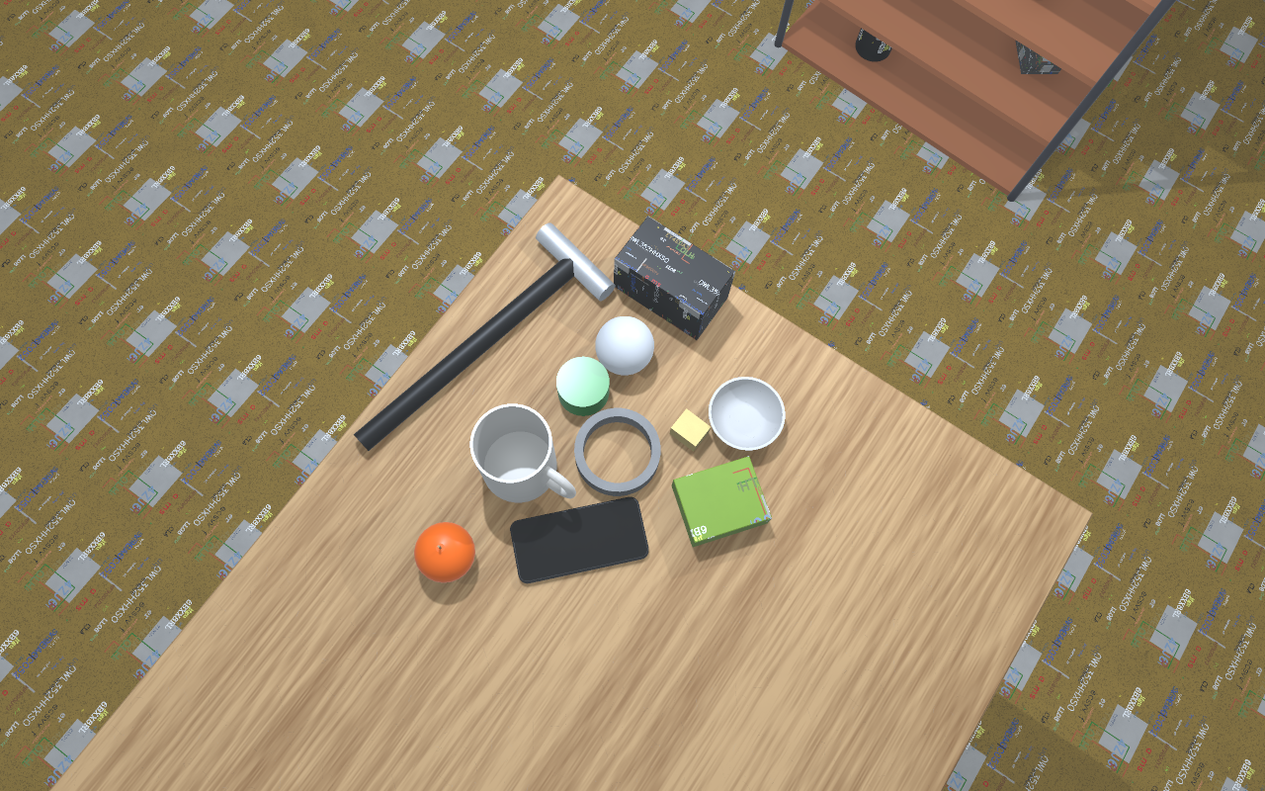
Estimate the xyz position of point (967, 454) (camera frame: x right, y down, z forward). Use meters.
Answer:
(0.381, 0.067, 1.088)

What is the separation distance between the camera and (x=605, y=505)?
1.051m

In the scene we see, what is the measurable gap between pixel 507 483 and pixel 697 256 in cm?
33.3

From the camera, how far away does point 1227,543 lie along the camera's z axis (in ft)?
5.874

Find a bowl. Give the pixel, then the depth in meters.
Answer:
(746, 413), 1.092 meters

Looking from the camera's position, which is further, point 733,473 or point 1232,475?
point 1232,475

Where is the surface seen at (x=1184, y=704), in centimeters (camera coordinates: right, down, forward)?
(98.0, 54.8, 169.8)

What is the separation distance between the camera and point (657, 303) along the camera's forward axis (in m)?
1.099

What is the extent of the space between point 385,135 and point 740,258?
789 millimetres

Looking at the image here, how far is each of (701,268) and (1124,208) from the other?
4.465ft

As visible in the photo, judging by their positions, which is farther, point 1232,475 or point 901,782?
point 1232,475

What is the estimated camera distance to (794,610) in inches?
40.52

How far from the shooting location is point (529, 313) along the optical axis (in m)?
1.113

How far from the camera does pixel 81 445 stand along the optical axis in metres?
1.792

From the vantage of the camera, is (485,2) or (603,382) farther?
(485,2)

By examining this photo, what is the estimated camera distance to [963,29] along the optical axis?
1893 mm

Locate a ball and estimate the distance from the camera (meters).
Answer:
(625, 345), 1.049 meters

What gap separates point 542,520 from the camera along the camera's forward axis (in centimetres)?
104.4

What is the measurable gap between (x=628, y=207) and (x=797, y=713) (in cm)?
122.9
